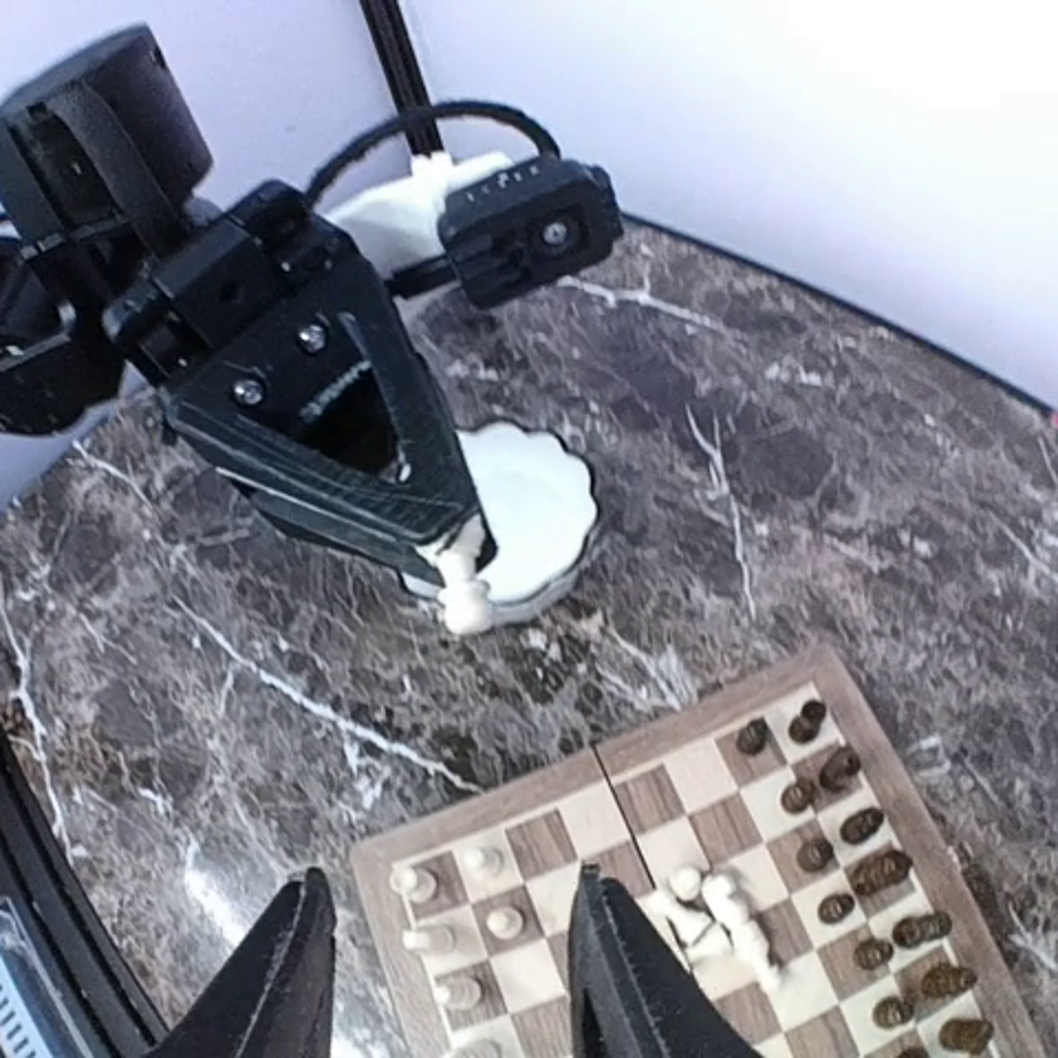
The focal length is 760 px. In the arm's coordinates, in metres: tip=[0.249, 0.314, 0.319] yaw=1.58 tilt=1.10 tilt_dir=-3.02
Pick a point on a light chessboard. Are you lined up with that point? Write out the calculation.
Light chessboard: at (668, 794)
Where the gripper would land if it went straight down: (588, 983)
Gap right in the image ≈ 0.049 m
Gap up in the image ≈ 0.092 m
Image right, in the arm's axes = (cos(yaw), sin(yaw)) = (cos(1.58), sin(1.58)) = (-0.009, 1.000)
Image up, in the arm's axes = (-sin(yaw), cos(yaw)) = (-1.000, -0.009)
Move = gap right · image right + gap up · image up = 0.049 · (-0.009, 1.000) + 0.092 · (-1.000, -0.009) = (-0.092, 0.048) m
New position = tip + move = (0.249, 0.314) + (-0.092, 0.048) = (0.157, 0.362) m
Length of the move = √((-0.092)² + 0.048²) = 0.104 m
Lined up (within 0.02 m)? 0.104 ≥ 0.02, so no
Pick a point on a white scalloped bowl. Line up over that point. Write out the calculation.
White scalloped bowl: at (530, 483)
Where the gripper would land if it went straight down: (588, 983)
Gap right in the image ≈ -0.011 m
Gap up in the image ≈ 0.311 m
Image right, in the arm's axes = (cos(yaw), sin(yaw)) = (cos(1.58), sin(1.58)) = (-0.009, 1.000)
Image up, in the arm's axes = (-sin(yaw), cos(yaw)) = (-1.000, -0.009)
Move = gap right · image right + gap up · image up = -0.011 · (-0.009, 1.000) + 0.311 · (-1.000, -0.009) = (-0.311, -0.014) m
New position = tip + move = (0.249, 0.314) + (-0.311, -0.014) = (-0.062, 0.300) m
Length of the move = √((-0.311)² + (-0.014)²) = 0.311 m
Lined up before moving (within 0.02 m)? 0.311 ≥ 0.02, so no
